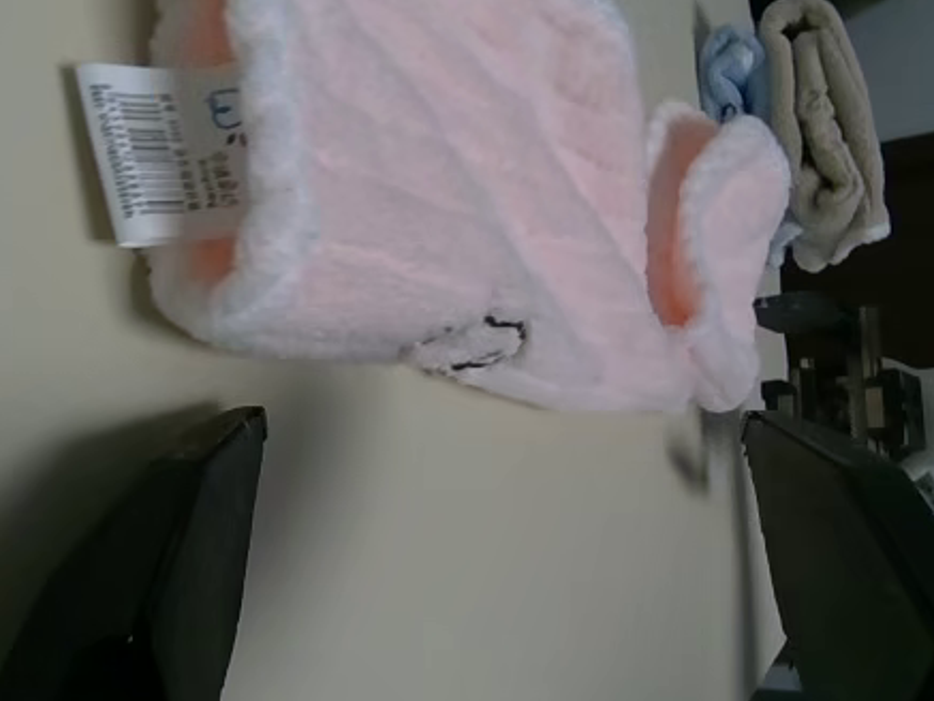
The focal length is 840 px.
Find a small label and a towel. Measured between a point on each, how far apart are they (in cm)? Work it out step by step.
Small label: pixel (169, 137), depth ≈ 11.6 cm
Towel: pixel (819, 97), depth ≈ 52.3 cm
Offset in the image plane ≈ 31.1 cm
Depth offset = 52.3 - 11.6 = 40.7 cm
Total distance = sqrt(offset in the image plane^2 + depth offset^2) = sqrt(31.1^2 + 40.7^2) = 51.2 cm
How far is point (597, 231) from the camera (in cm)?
22.2
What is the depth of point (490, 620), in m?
0.203
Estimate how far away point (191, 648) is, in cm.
8.6
